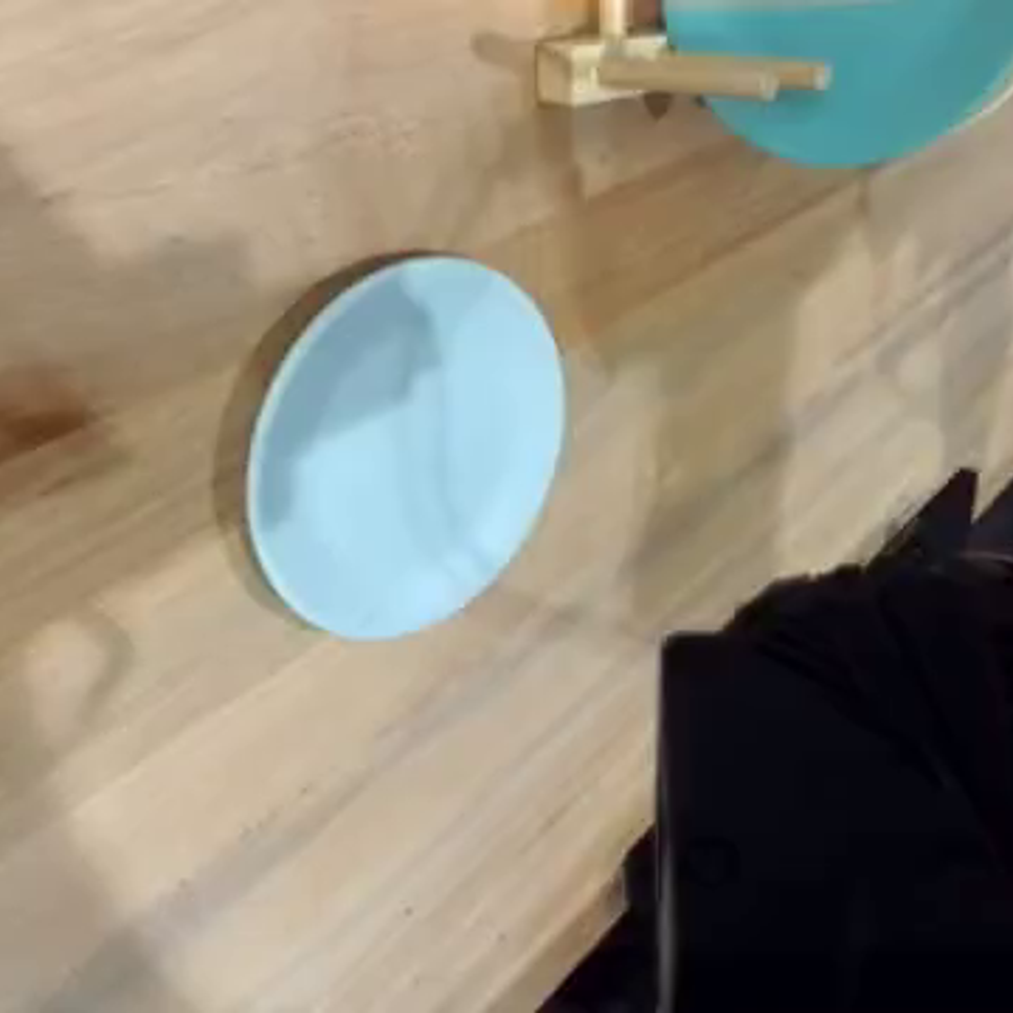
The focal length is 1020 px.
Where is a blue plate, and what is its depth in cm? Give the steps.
Pixel: (409, 423)
Edges: (317, 626), (494, 271)
Size in the image = √((494 − 317)² + (626 − 271)²) = 397 px
Actual size ≈ 11.3 cm
Depth = focal length × actual size / size in the image = 1020 × 11.3 / 397 = 29.0 cm
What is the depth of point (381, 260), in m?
0.276
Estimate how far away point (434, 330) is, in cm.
29.0
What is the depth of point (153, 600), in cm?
25.6
